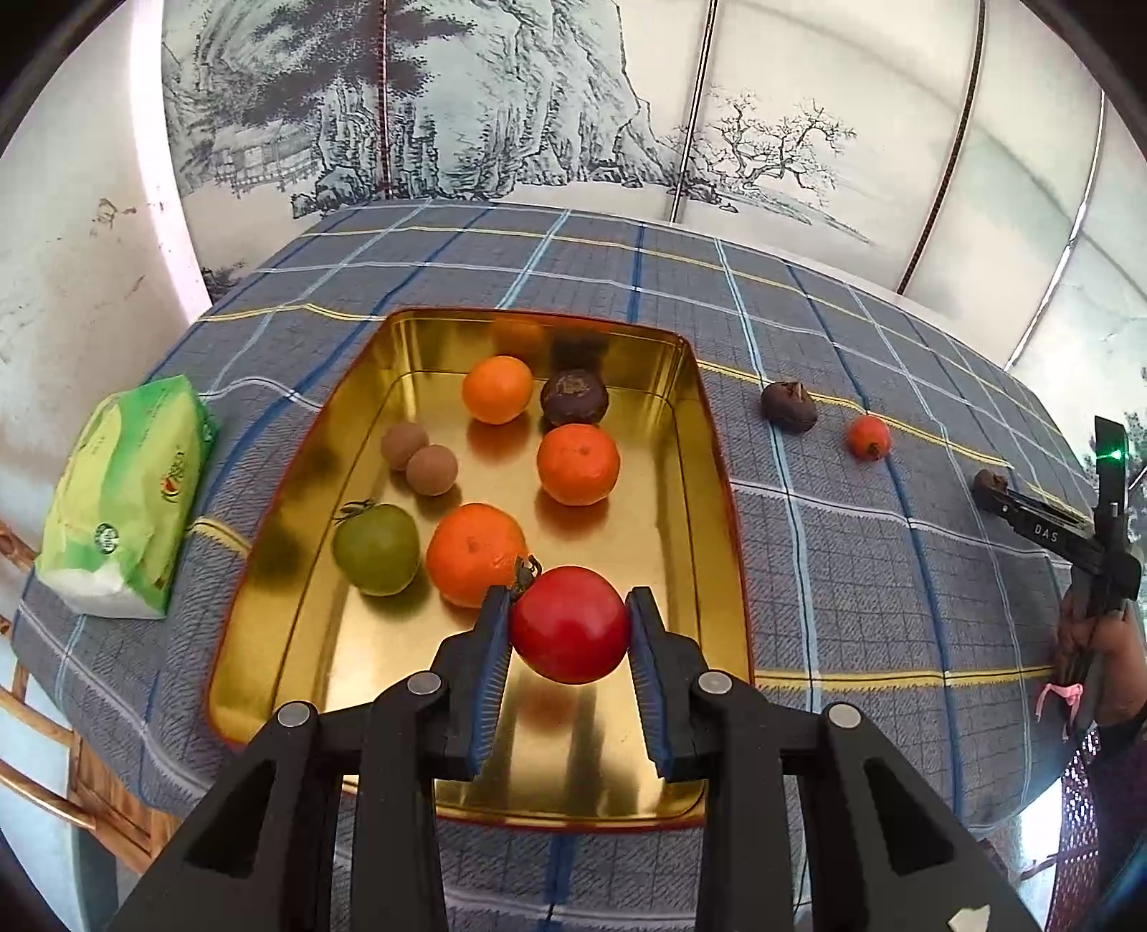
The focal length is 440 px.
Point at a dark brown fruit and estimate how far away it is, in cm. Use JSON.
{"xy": [574, 396], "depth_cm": 23.4}
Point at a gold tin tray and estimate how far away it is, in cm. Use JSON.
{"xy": [689, 517], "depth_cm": 21.5}
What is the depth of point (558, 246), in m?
0.43
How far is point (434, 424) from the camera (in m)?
0.24
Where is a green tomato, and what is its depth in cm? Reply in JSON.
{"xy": [375, 549], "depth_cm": 15.8}
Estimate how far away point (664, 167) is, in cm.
57.8
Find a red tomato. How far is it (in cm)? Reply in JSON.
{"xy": [570, 624], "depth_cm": 9.9}
